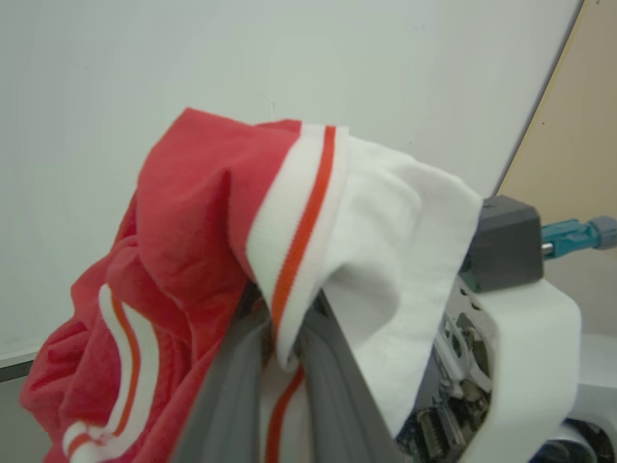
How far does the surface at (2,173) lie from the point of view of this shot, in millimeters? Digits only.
436
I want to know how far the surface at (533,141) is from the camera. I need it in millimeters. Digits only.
1422
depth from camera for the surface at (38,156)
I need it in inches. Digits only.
18.1
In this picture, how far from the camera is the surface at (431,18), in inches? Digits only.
34.9
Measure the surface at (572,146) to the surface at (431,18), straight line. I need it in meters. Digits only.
0.868
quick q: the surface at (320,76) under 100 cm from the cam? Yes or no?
Yes.
